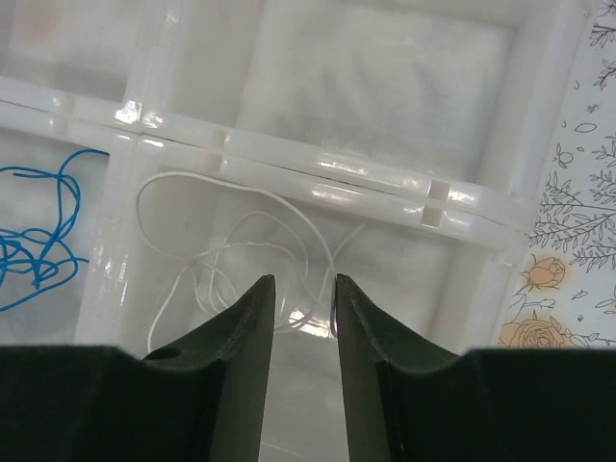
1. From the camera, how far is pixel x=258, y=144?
About 14.9 cm
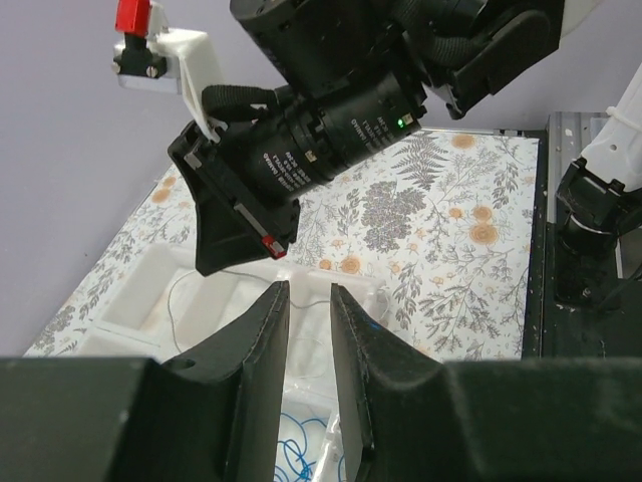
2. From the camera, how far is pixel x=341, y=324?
About 10.2 cm
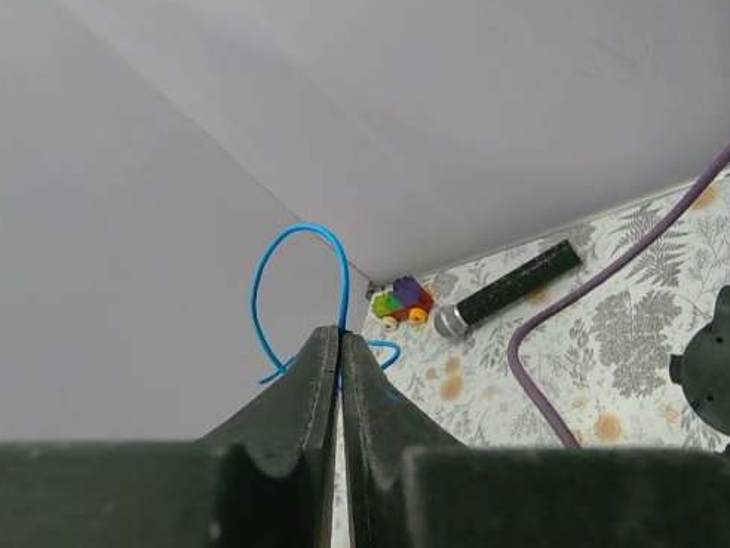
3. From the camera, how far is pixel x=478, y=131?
About 84.4 cm
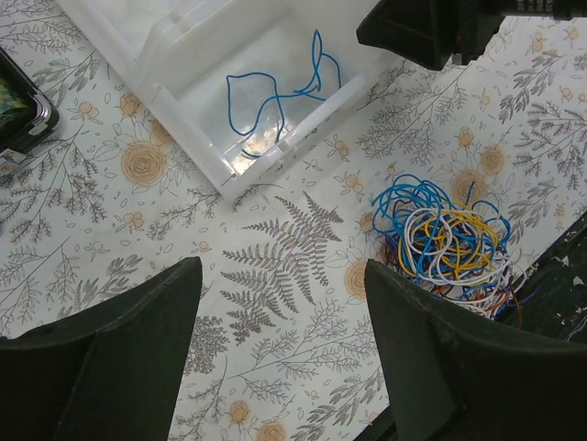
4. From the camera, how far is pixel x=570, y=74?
About 39.4 cm
